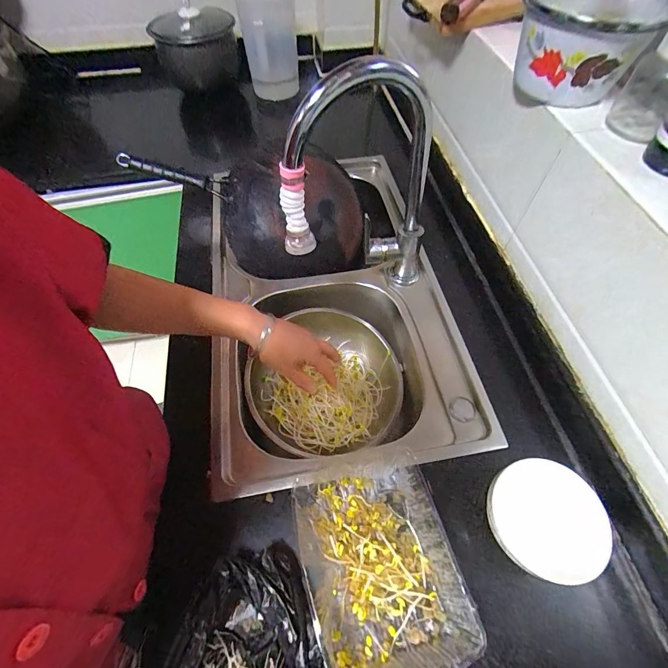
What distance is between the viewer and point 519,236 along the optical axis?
558mm

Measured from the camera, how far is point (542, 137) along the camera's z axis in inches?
19.99

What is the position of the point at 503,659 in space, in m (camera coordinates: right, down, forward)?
(0.182, 0.349, 0.372)

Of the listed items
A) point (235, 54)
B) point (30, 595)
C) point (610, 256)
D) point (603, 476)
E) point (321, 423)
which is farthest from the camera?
point (235, 54)

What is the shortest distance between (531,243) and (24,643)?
2.203 ft

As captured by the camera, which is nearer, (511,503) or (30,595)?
(30,595)

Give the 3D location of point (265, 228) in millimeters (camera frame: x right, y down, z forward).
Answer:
(-131, -202, 666)

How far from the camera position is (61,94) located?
1008 millimetres

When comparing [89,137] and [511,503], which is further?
[89,137]

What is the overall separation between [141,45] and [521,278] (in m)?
1.240

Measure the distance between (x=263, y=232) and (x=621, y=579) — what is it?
0.735 meters

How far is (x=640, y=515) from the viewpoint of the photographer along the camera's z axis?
1.334ft

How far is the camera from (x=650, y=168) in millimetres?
391

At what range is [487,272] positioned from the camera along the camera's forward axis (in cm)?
64.3

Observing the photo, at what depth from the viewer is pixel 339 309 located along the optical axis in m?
0.707

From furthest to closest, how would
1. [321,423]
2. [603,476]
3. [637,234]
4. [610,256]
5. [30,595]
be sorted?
[321,423]
[603,476]
[610,256]
[637,234]
[30,595]

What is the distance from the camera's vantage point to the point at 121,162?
2.126 feet

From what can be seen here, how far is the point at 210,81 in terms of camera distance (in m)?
0.978

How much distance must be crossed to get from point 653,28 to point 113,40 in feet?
4.357

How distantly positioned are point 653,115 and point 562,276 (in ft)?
0.673

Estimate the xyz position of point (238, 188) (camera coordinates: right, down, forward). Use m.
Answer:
(-0.186, -0.284, 0.677)

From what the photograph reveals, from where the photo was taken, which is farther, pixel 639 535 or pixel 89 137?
pixel 89 137

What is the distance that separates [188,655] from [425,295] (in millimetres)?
584
